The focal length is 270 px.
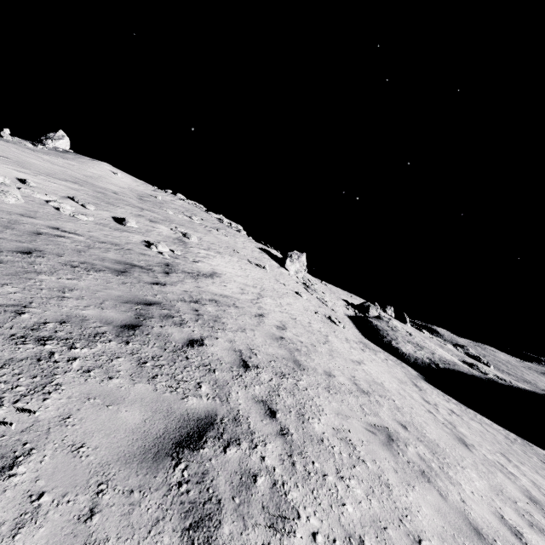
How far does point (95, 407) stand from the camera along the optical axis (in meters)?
2.77

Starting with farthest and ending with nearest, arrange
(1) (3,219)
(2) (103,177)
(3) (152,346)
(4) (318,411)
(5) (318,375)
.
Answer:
1. (2) (103,177)
2. (1) (3,219)
3. (5) (318,375)
4. (4) (318,411)
5. (3) (152,346)

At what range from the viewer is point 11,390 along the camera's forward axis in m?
2.56

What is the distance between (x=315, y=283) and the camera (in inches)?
1485

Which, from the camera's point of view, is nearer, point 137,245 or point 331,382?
point 331,382

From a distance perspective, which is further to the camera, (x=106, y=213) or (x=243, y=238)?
(x=243, y=238)

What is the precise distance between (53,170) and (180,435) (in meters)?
24.0

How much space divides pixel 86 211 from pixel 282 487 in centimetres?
1594

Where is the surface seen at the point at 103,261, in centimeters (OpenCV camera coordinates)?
(-532, -33, 857)

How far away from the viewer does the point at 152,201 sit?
3186 centimetres

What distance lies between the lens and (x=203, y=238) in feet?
80.2

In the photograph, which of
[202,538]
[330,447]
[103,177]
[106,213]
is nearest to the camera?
[202,538]

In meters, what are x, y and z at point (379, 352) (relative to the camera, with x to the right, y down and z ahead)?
(8.23, 6.20, 20.98)

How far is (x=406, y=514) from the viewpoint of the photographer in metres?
3.28

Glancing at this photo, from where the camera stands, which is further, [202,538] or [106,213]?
[106,213]

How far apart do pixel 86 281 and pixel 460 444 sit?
33.5 feet

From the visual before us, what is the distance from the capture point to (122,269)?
859 centimetres

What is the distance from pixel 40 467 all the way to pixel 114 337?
2.38 metres

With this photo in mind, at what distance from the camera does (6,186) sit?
11148 mm

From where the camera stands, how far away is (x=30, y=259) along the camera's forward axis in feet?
20.1

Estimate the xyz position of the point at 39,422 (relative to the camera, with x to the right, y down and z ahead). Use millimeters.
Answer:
(-2018, 1302, 2361)

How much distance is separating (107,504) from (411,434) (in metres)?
6.26

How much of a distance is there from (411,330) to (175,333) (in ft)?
203
